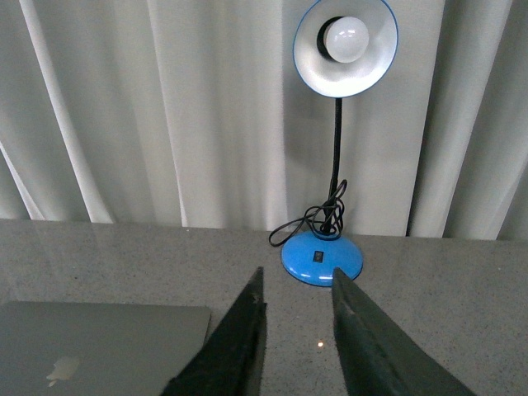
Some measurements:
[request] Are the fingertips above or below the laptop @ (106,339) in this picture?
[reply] Above
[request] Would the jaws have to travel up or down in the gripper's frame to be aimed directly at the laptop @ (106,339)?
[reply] Down
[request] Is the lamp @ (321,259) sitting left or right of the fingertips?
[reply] Right
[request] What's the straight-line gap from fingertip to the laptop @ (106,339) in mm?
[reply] 404 mm
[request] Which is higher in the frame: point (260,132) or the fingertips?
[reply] Point (260,132)
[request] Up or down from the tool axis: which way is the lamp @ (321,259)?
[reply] Down
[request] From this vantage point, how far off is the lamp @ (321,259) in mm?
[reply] 518 mm
